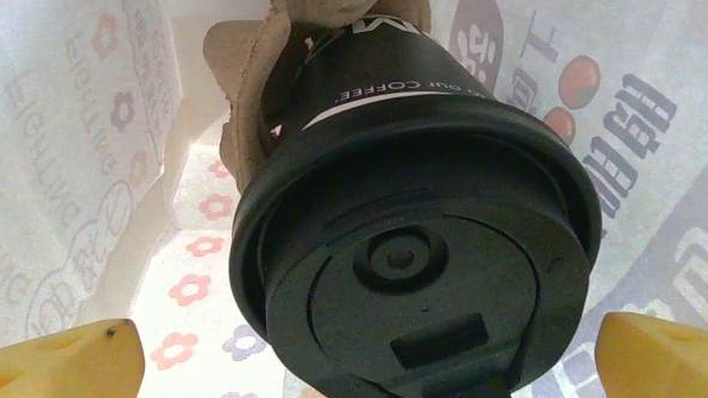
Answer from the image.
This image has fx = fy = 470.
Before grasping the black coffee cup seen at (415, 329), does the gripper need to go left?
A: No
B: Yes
A
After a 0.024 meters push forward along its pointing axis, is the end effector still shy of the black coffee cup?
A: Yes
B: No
B
